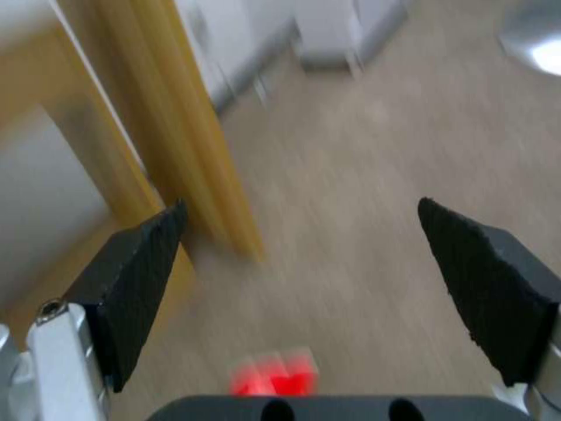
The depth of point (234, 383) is 18 inches.
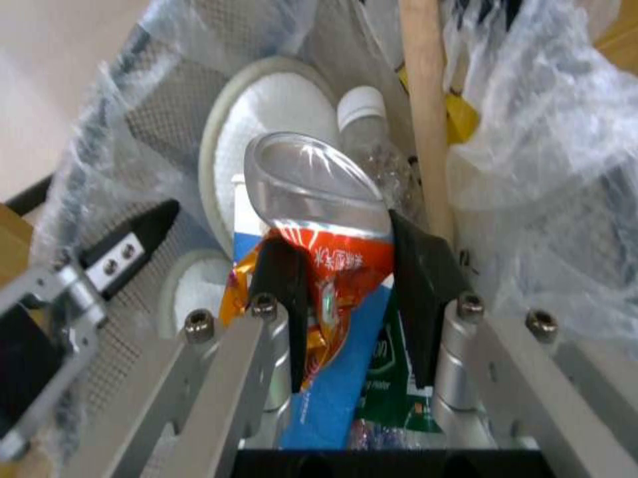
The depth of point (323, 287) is 4 inches.
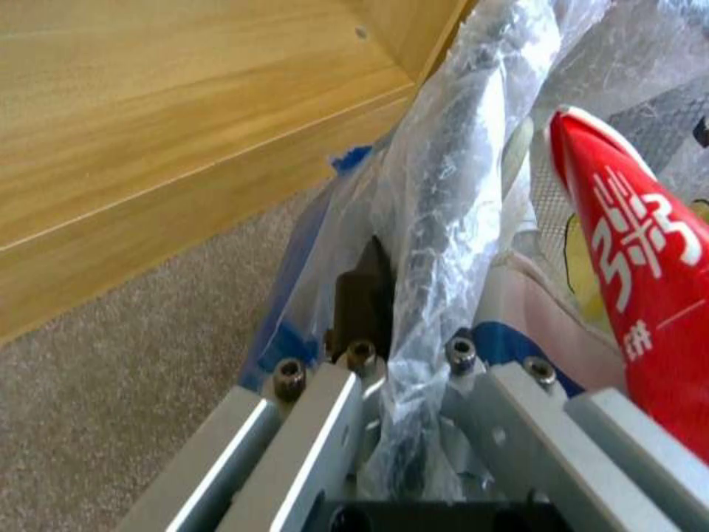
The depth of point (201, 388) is 11 inches.
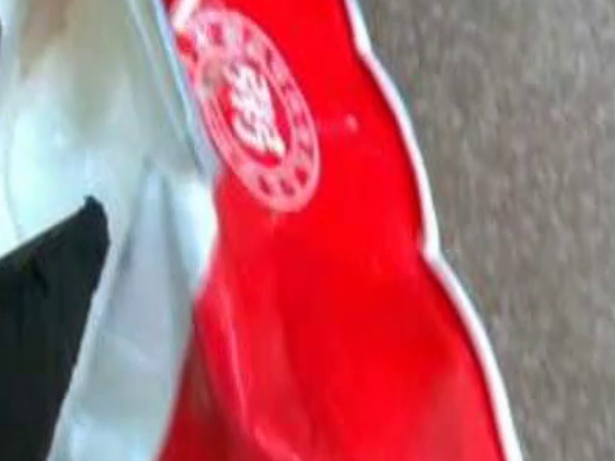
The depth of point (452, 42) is 11 inches.
